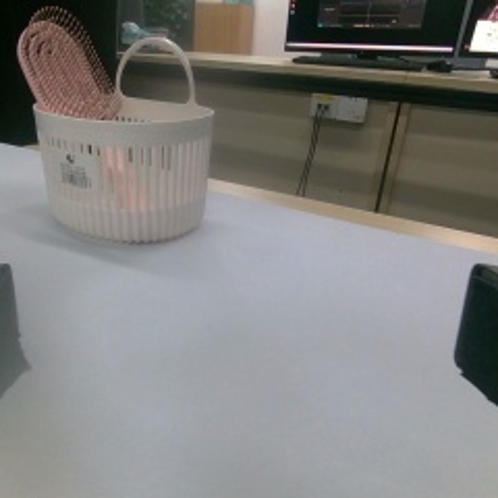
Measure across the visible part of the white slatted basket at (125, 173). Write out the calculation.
Physical span ≈ 13.8 cm
Edges: (43, 157), (209, 131)
Apparent span = √((209 - 43)² + (157 - 131)²) = 168 px
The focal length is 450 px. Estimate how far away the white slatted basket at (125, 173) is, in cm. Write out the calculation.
Distance from the camera = focal length × physical span / apparent span = 450 × 13.8 / 168 = 37.0 cm
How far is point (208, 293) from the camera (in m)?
0.312
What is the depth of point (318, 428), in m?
0.208
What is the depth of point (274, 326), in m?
0.279
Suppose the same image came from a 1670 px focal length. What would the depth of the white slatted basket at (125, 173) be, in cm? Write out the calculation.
Distance from the camera = focal length × physical span / apparent span = 1670 × 13.8 / 168 = 137.2 cm
